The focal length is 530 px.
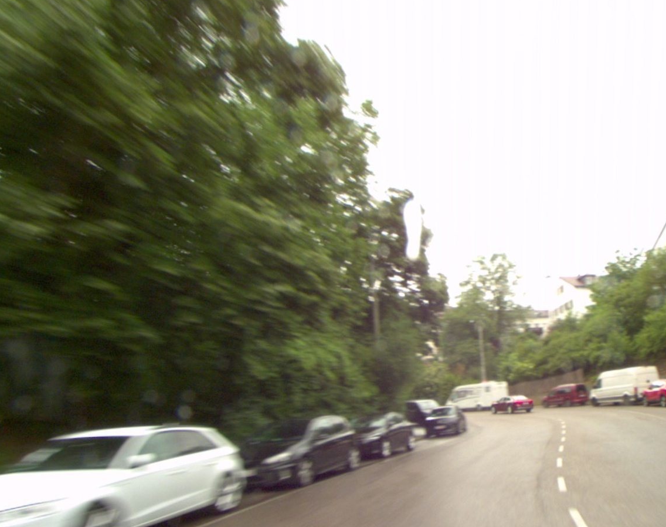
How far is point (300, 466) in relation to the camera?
10.4 metres

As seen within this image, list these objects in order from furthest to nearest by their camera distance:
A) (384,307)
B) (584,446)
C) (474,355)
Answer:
1. (474,355)
2. (384,307)
3. (584,446)

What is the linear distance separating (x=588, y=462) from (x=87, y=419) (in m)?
13.9

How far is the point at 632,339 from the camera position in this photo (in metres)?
44.1

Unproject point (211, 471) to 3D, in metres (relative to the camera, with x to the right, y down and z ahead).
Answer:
(-1.78, 3.06, 7.98)

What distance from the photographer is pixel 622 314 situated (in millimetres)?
44597

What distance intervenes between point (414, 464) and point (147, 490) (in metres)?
8.85

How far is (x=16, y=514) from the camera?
549 cm

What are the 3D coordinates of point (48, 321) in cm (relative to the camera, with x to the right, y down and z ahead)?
(-486, 115, 1067)

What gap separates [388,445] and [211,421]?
6524mm

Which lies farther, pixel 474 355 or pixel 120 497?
pixel 474 355

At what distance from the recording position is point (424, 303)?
119 feet

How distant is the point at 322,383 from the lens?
803 inches

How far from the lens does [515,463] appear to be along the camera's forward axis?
463 inches

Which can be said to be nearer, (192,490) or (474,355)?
(192,490)

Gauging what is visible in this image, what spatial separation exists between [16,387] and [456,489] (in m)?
11.6

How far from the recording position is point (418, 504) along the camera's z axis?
808 cm

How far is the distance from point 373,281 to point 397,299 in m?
2.50

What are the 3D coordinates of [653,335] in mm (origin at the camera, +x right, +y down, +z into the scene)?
(26275, 5227, 39887)

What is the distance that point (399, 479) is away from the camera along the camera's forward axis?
11.0 meters

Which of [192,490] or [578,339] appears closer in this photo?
[192,490]

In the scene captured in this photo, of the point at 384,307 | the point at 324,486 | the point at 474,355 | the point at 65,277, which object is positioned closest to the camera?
the point at 324,486

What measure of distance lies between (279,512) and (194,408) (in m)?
10.6
